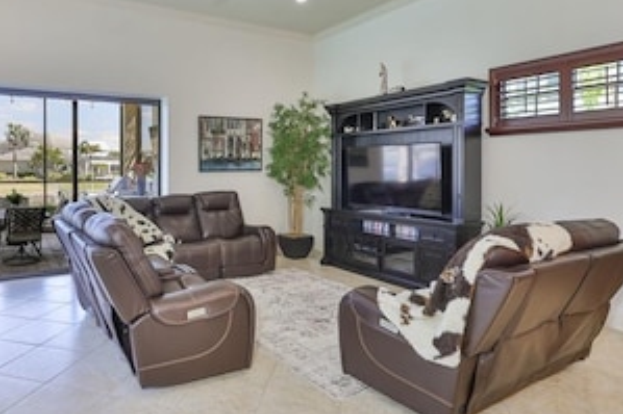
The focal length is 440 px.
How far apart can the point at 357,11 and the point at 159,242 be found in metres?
4.04

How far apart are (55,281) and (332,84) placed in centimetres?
468

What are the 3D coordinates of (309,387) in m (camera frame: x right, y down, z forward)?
(-0.07, 1.07, 2.83)

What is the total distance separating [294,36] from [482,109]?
3.19m

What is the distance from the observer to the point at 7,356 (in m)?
2.92

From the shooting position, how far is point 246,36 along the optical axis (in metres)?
6.27

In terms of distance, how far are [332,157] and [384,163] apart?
0.93 meters

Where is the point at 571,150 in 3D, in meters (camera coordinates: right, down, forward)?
(2.19, -0.54, 4.32)

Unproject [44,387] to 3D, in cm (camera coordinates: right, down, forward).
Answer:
(-166, 110, 257)

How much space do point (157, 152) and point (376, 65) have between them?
10.6 feet

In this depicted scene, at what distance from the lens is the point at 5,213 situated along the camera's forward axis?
5.34 meters

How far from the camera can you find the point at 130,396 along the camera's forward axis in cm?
257

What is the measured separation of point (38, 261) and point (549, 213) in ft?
19.9

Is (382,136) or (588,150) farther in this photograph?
(382,136)

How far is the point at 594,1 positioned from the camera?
405 centimetres

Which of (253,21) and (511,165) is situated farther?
(253,21)

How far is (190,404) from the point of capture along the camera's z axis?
8.33ft

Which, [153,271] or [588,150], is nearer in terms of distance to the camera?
[153,271]

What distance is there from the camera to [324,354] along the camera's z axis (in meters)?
3.29

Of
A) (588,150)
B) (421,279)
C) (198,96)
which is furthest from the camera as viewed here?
(198,96)

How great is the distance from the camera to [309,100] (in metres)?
6.99

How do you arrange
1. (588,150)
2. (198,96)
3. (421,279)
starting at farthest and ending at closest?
(198,96) > (421,279) > (588,150)

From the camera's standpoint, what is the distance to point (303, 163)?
649cm
